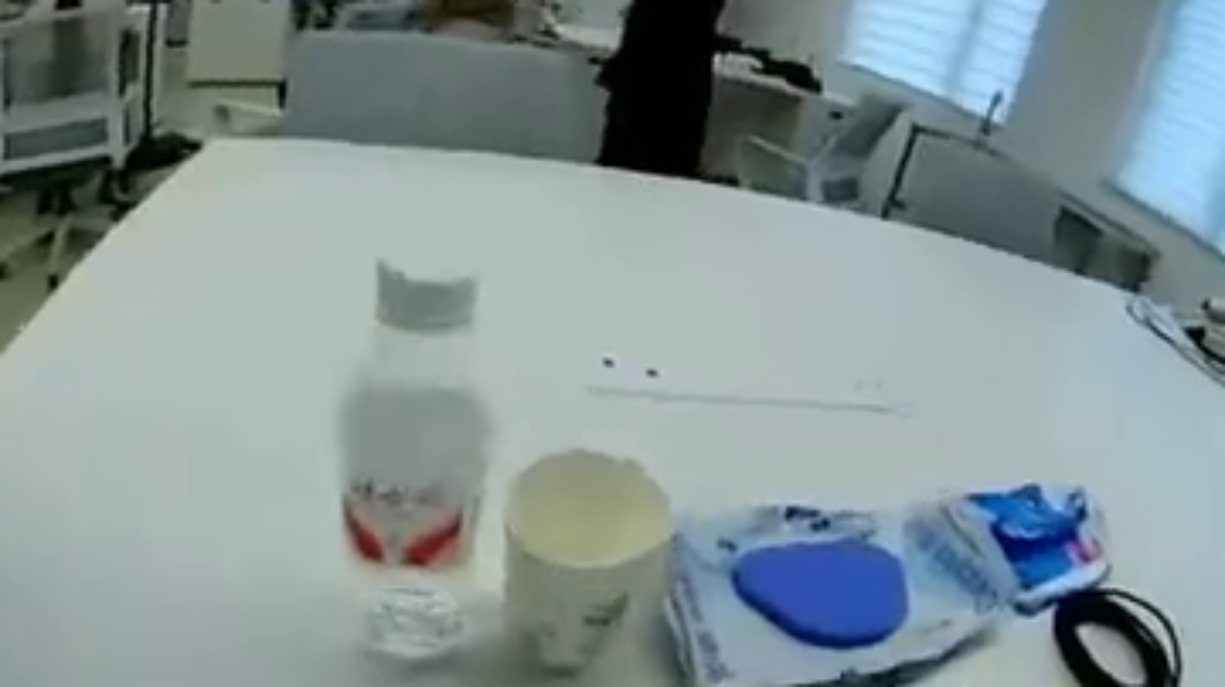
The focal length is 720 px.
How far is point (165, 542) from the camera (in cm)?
30.2
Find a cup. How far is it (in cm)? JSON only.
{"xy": [590, 525], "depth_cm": 28.3}
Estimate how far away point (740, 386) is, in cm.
56.4
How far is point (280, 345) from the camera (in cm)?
46.5
